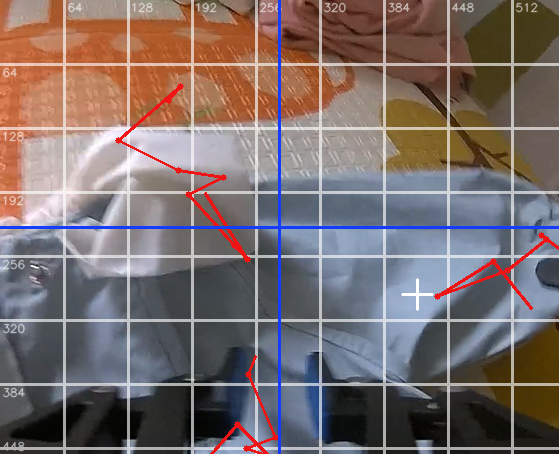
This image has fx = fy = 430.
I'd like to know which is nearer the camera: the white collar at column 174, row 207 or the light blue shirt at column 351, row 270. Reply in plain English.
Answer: Closer: the white collar
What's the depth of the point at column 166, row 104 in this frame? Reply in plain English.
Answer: About 303mm.
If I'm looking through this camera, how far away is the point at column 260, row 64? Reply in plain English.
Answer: 382mm.
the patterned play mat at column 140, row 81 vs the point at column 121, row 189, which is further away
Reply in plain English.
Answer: The more distant is the patterned play mat at column 140, row 81.
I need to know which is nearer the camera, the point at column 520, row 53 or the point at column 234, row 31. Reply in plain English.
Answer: the point at column 234, row 31
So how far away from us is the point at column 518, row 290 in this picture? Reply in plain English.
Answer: Looks like 235mm.
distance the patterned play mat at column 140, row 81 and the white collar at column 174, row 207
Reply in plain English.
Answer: Looks like 186mm.
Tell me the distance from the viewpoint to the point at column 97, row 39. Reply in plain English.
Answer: I'd estimate 334mm.
